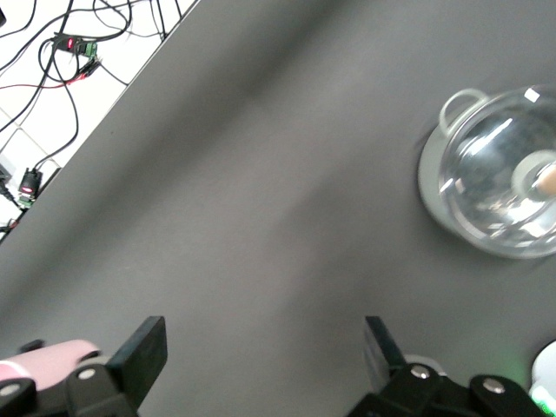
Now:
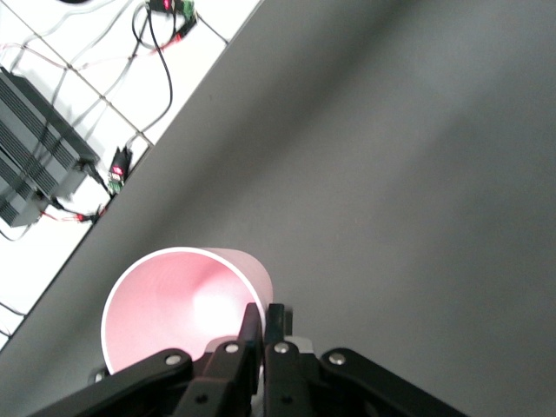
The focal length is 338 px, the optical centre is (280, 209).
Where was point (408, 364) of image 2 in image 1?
[271, 363]
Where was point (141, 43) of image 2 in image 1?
[47, 76]
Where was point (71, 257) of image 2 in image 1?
out of view
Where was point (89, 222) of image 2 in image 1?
[3, 232]
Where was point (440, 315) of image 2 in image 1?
[295, 326]
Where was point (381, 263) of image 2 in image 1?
[251, 283]
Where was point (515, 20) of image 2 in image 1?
[356, 97]
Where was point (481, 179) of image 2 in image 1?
[329, 221]
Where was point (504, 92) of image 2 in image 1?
[347, 153]
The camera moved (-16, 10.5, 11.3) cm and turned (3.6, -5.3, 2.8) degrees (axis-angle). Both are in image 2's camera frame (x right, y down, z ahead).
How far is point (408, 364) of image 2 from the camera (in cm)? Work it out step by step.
Same point in image 1: (271, 363)
Lens distortion: small
With the camera's turn undone = (271, 363) rotated by (-3.6, 5.3, -2.8) degrees = (311, 389)
Disparity in x = 311 - 408 = -97 px
Pixels from centre = 311 - 280 = 31 px
Depth = (focal length * move right - pixels from centre * move ahead) / disparity = (338 * (-16) - 31 * 11.3) / (-97) = (-5408 - 350.3) / (-97) = -5758.3 / (-97) = 59.4 cm
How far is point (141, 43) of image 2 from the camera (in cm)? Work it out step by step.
Same point in image 1: (47, 76)
Lens distortion: small
With the camera's turn undone = (47, 76) rotated by (-3.6, 5.3, -2.8) degrees = (89, 116)
Disparity in y = 116 - 43 = 73 px
Pixels from centre = 116 - 209 = -93 px
Depth = (focal length * move down - pixels from centre * move ahead) / disparity = (338 * 10.5 - (-93) * 11.3) / 73 = (3549 - (-1050.9)) / 73 = 4599.9 / 73 = 63.0 cm
